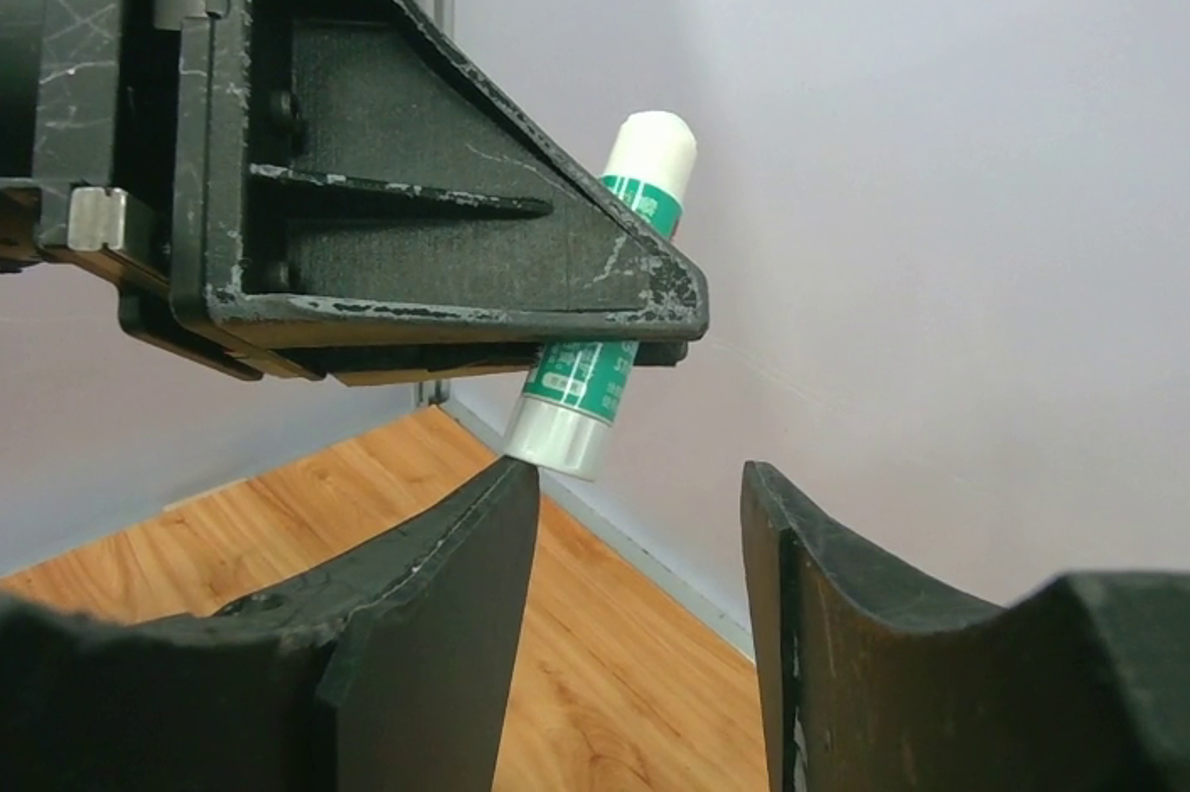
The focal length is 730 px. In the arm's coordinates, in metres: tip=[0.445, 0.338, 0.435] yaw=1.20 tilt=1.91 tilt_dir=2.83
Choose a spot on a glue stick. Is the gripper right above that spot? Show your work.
Glue stick: at (565, 412)
Where the gripper would land: (636, 470)
Gap right in the picture ≈ -0.016 m
Gap up in the picture ≈ -0.006 m, ignoring height (the point only appears above the landing spot because of the viewpoint)
Picture right, in the arm's axes = (cos(yaw), sin(yaw)) = (cos(1.20), sin(1.20)) = (0.362, 0.932)
Picture up, in the arm's axes = (-sin(yaw), cos(yaw)) = (-0.932, 0.362)
Move = gap right · picture right + gap up · picture up = -0.016 · (0.362, 0.932) + (-0.006) · (-0.932, 0.362) = (0.000, -0.017) m
New position = tip + move = (0.445, 0.338) + (0.000, -0.017) = (0.445, 0.321) m
Length of the move = √(0.000² + (-0.017)²) = 0.017 m
Lined up (within 0.02 m)? 0.017 < 0.02, so yes
